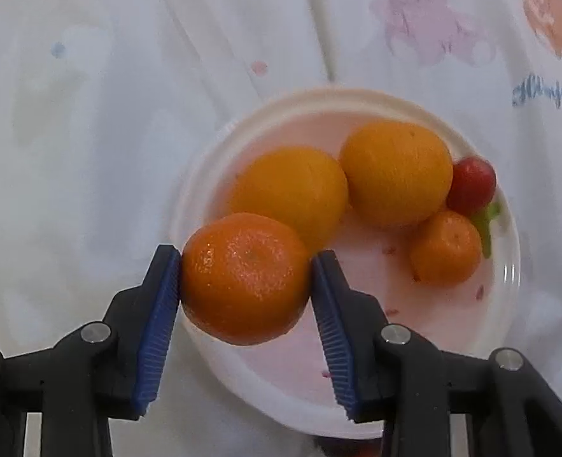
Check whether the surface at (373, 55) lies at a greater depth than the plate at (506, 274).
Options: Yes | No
Yes
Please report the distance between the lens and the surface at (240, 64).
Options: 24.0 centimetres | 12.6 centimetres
24.0 centimetres
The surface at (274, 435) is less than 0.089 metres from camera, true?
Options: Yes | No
No
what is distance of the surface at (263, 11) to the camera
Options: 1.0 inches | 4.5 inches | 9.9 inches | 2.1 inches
9.9 inches
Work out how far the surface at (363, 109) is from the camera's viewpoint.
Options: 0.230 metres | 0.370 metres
0.230 metres
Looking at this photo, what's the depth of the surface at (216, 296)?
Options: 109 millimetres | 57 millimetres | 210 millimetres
109 millimetres
